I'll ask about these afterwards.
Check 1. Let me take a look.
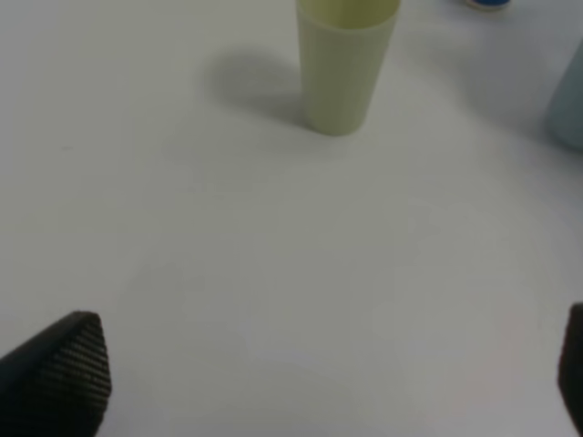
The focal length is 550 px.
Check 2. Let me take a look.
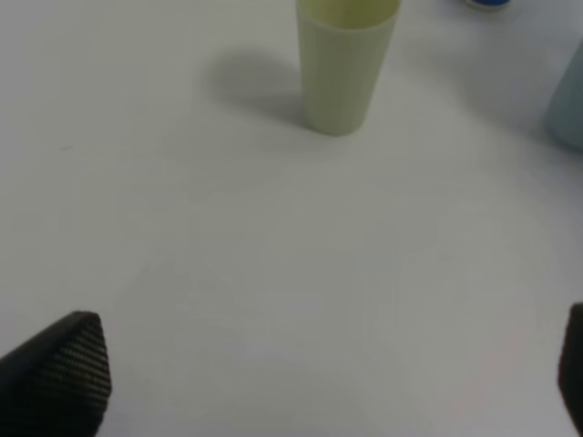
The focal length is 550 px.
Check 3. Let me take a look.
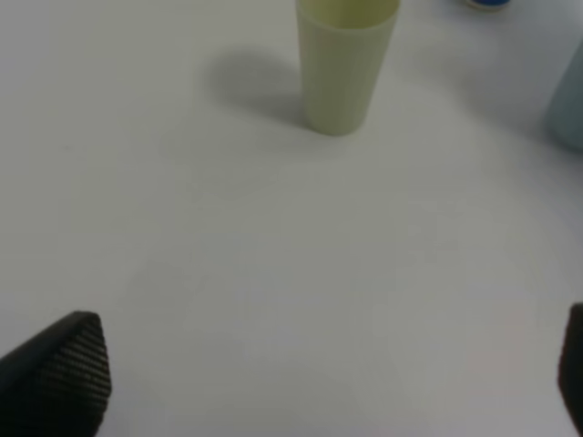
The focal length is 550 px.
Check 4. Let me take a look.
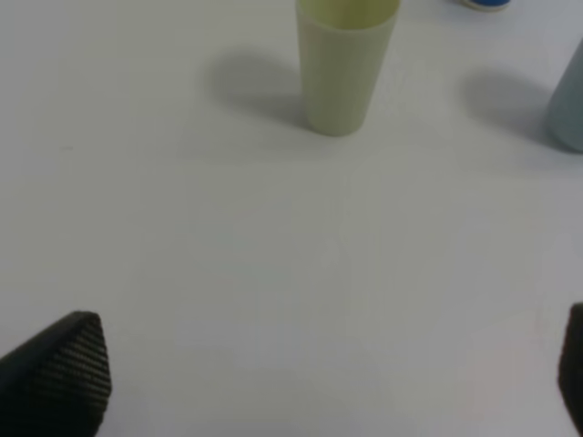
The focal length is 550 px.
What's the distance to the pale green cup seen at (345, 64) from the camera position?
37.7 cm
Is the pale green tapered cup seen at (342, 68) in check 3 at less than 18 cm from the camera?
nope
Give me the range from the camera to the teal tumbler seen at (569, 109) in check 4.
42.3 cm
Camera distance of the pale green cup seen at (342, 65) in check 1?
37.9 cm
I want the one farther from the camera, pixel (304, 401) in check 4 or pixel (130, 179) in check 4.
pixel (130, 179) in check 4
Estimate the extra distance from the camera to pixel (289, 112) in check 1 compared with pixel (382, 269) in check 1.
9.9 cm
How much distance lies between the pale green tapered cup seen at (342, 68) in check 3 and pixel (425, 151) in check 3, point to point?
10.8 cm
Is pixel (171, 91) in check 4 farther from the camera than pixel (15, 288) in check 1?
yep
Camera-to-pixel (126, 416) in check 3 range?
31.0 cm
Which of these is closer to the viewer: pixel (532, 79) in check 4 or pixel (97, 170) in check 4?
pixel (97, 170) in check 4
